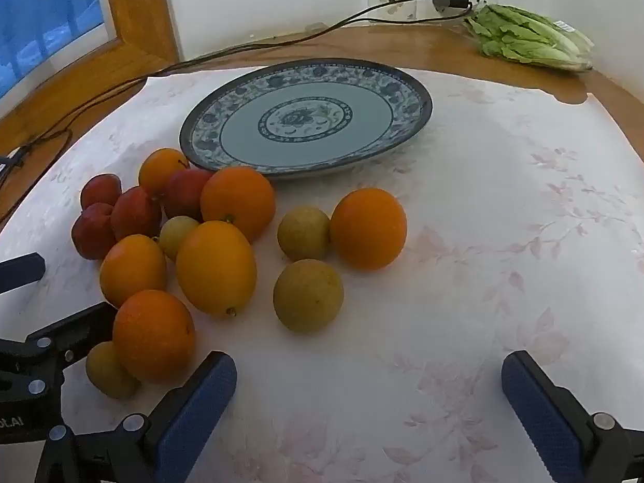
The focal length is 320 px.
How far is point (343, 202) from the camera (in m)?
0.127
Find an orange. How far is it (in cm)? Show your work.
Position in the image: (367, 231)
Edges: (368, 188), (368, 270)
Apparent size = 270 − 188 = 82 px
Actual size ≈ 3.3 cm
Depth = focal length × actual size ÷ apparent size = 320 × 3.3 ÷ 82 = 12.9 cm
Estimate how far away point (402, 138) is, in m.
0.170
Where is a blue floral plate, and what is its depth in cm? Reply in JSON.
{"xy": [306, 116], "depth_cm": 20.6}
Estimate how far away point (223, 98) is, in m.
0.214
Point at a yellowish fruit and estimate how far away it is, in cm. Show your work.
Position in the image: (310, 287)
Edges: (308, 259), (308, 332)
Apparent size = 332 − 259 = 73 px
Actual size ≈ 2.6 cm
Depth = focal length × actual size ÷ apparent size = 320 × 2.6 ÷ 73 = 11.4 cm
